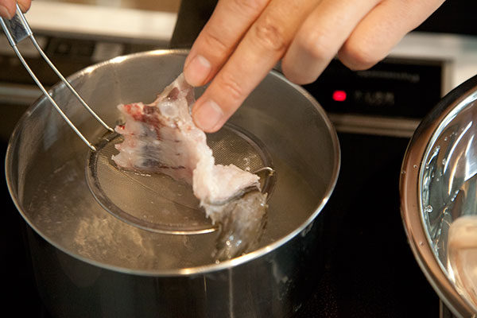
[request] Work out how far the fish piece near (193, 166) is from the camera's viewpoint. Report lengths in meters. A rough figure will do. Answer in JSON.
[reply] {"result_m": 0.44}
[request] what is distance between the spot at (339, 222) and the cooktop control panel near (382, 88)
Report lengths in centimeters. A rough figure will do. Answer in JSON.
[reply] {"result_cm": 12}
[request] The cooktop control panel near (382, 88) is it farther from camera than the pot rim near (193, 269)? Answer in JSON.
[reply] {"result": true}
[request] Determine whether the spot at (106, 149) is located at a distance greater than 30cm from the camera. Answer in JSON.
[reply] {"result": true}
